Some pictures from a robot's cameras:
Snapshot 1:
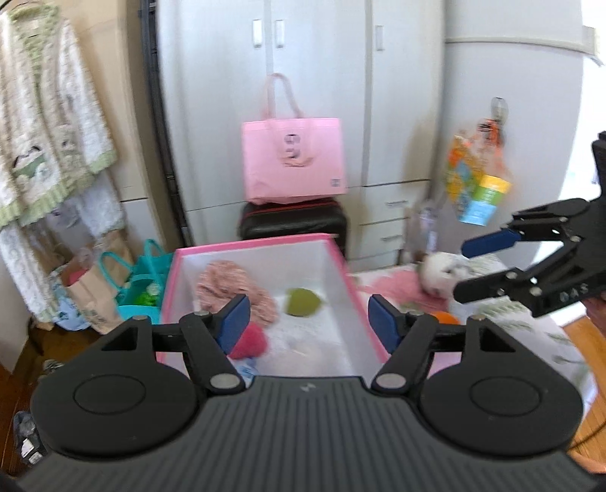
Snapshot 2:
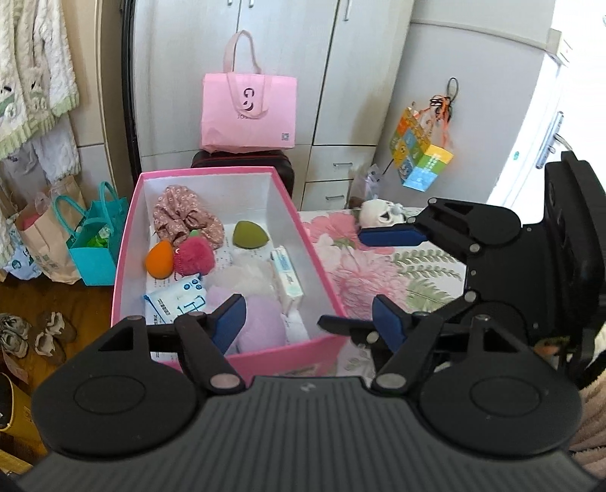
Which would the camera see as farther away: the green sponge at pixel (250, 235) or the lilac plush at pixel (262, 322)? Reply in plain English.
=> The green sponge is farther.
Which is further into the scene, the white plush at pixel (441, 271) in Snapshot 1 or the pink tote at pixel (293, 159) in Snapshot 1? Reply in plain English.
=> Probably the pink tote.
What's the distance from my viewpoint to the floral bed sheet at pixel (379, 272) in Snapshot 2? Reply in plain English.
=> Depth: 44.2 cm.
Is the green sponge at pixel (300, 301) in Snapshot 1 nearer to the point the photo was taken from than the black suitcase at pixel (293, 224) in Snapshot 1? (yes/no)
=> yes
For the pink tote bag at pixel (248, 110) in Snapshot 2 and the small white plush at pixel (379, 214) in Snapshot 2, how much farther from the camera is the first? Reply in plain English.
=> 38.0 cm farther.
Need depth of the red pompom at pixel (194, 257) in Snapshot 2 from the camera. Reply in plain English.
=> Roughly 34.0 cm from the viewpoint.
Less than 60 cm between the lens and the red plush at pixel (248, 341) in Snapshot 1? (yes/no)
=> yes
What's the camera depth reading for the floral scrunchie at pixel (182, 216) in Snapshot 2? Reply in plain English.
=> Somewhere near 37.6 cm.
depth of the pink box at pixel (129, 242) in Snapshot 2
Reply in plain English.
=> Roughly 26.9 cm from the viewpoint.
